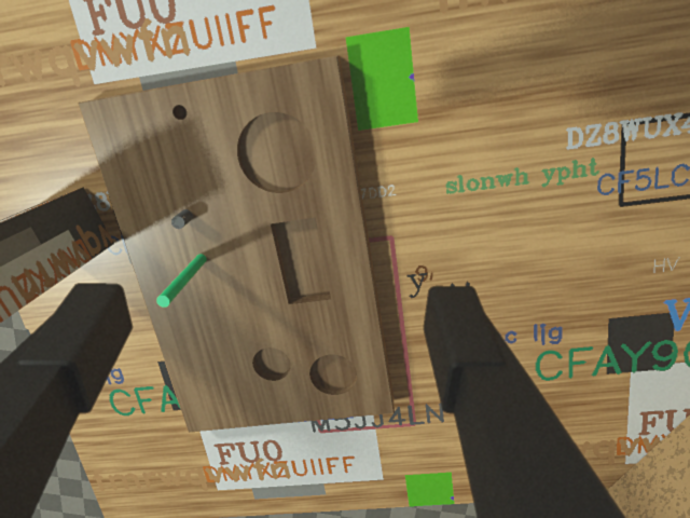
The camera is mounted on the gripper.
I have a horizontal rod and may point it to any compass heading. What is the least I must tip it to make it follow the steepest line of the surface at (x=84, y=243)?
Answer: 90°
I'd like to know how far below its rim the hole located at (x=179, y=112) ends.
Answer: 0.5 cm
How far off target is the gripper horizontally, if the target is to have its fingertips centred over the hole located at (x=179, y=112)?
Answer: 5.9 cm
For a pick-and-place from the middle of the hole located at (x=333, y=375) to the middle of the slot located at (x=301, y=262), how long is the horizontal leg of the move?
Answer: 5.2 cm
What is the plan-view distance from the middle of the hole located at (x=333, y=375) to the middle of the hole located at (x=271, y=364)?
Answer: 2.6 cm
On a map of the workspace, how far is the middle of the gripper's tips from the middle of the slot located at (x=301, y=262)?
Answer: 2.6 cm
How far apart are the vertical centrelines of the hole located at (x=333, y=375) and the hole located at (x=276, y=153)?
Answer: 9.4 cm
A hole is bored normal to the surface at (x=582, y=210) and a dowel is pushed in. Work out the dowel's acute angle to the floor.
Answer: 90°
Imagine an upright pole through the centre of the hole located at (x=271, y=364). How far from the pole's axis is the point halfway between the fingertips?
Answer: 7.5 cm
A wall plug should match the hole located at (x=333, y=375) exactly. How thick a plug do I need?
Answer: 2.0 cm
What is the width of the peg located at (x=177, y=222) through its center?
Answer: 0.5 cm
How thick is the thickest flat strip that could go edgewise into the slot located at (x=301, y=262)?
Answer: 1.7 cm
